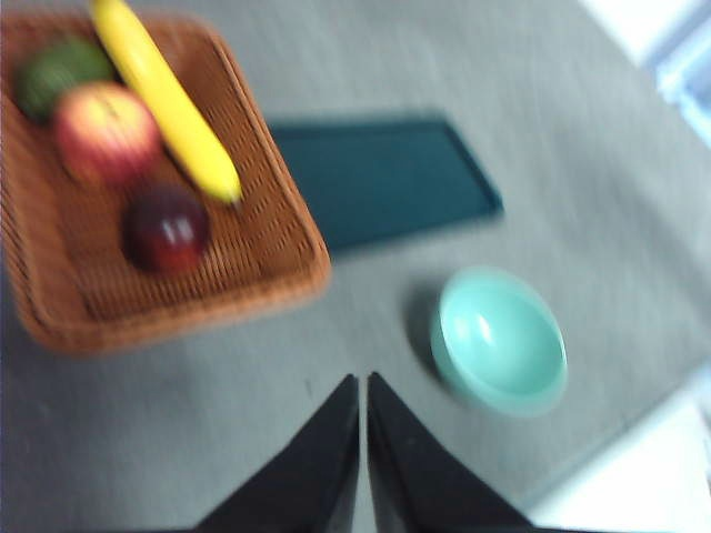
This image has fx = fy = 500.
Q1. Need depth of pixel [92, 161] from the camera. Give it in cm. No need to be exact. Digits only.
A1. 35

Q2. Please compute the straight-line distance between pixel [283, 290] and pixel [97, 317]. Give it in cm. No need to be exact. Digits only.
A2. 13

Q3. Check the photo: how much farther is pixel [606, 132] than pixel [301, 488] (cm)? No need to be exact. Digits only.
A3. 72

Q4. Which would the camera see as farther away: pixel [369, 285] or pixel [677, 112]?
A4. pixel [677, 112]

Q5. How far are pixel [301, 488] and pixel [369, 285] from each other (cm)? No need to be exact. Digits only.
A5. 39

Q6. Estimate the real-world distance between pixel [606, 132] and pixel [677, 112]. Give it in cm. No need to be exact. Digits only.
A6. 27

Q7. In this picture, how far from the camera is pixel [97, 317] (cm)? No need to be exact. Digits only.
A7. 35

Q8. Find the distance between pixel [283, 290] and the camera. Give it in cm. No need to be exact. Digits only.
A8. 35

